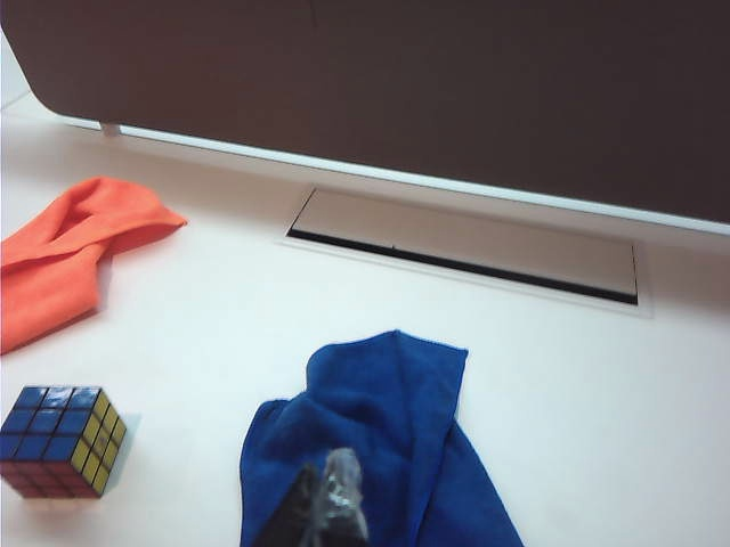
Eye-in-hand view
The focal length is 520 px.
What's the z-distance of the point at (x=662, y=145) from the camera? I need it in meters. Depth: 0.523m.
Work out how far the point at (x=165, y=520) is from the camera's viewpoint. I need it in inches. 14.4in from the camera.
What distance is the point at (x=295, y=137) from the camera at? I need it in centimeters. It's roughly 64.0cm from the lens.
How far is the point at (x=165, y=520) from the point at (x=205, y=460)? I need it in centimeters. roughly 4.7cm
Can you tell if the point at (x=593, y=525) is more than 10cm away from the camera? Yes.
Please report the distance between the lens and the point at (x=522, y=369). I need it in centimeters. It's about 45.6cm away.
